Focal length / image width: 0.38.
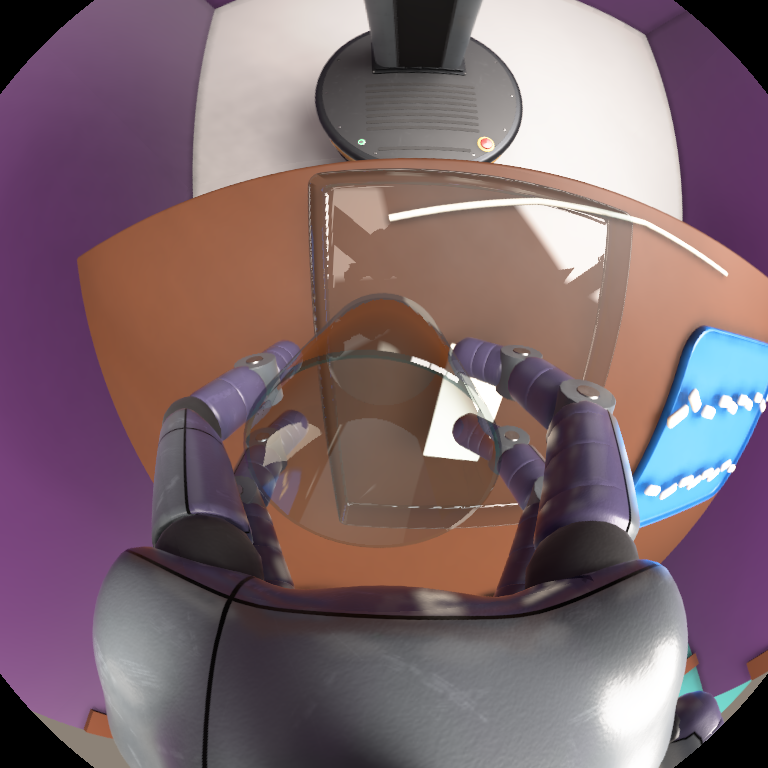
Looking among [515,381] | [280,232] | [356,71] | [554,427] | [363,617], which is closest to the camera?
[363,617]

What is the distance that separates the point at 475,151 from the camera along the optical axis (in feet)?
1.85

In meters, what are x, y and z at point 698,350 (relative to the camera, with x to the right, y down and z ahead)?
(0.528, -0.056, 0.277)

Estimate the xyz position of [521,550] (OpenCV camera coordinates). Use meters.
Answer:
(0.046, 0.056, 0.079)

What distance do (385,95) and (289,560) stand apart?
1213mm

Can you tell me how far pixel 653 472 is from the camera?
393 millimetres

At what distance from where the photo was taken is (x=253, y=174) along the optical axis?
0.82m

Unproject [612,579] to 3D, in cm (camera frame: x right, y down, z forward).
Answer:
(3.1, 2.6, 2.4)

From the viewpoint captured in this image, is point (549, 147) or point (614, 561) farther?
point (549, 147)

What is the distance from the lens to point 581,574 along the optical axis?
0.03 metres

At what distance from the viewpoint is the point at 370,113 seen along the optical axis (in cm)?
53.2

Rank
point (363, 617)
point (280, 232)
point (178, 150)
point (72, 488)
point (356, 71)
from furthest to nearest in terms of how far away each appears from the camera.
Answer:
point (178, 150), point (356, 71), point (72, 488), point (280, 232), point (363, 617)

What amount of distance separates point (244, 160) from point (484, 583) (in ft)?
5.22

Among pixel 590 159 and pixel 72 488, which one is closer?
pixel 72 488

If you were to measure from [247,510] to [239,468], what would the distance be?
2.9cm

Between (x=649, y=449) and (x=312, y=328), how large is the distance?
59.8 centimetres

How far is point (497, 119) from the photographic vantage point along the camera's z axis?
509mm

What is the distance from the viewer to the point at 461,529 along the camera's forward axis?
472 mm

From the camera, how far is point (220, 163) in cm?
78.8

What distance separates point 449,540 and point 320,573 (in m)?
0.34

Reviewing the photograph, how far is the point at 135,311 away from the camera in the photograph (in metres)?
0.32

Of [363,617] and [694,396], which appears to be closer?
[363,617]

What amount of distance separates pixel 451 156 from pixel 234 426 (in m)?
0.81
